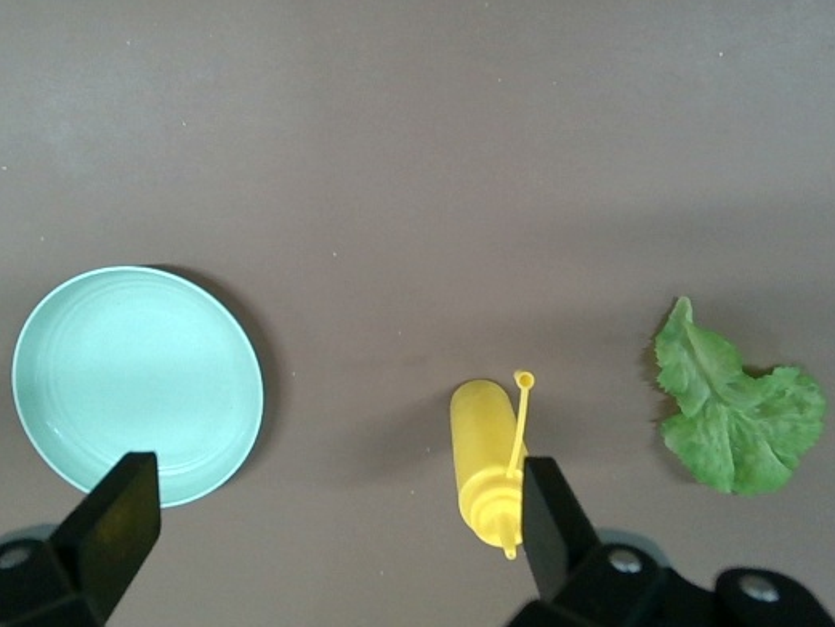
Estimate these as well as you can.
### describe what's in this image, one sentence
A turquoise plate, a yellow squeeze bottle lying on its side and a green lettuce leaf sit on a plain grayish-brown surface, with black gripper fingers at the bottom edge.

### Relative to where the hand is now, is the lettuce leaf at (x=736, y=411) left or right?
right

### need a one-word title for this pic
Tabletop

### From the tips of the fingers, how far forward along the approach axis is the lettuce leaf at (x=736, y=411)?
29.2cm

